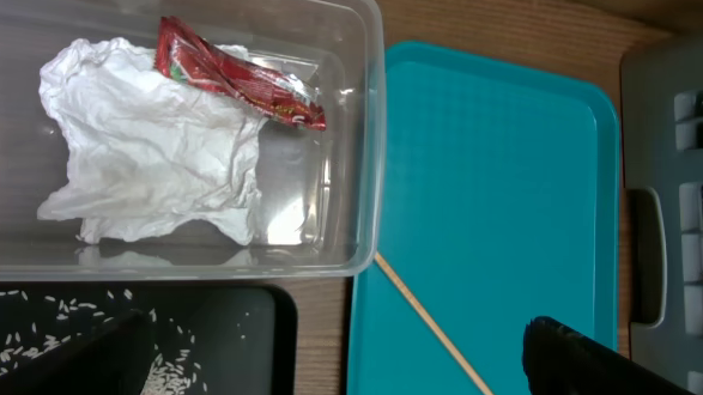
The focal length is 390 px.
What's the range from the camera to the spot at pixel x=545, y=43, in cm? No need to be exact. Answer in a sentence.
The camera is separated from the spot at pixel x=545, y=43 by 44 cm.
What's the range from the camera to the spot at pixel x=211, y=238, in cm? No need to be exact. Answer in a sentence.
The camera is separated from the spot at pixel x=211, y=238 by 30 cm.
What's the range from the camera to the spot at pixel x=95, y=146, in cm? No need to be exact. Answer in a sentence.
The camera is separated from the spot at pixel x=95, y=146 by 27 cm.
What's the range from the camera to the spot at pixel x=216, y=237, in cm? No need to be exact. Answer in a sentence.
The camera is separated from the spot at pixel x=216, y=237 by 30 cm.
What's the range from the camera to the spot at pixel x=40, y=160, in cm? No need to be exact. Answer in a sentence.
The camera is separated from the spot at pixel x=40, y=160 by 27 cm.
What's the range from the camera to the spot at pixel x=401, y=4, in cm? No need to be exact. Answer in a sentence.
The camera is separated from the spot at pixel x=401, y=4 by 38 cm.
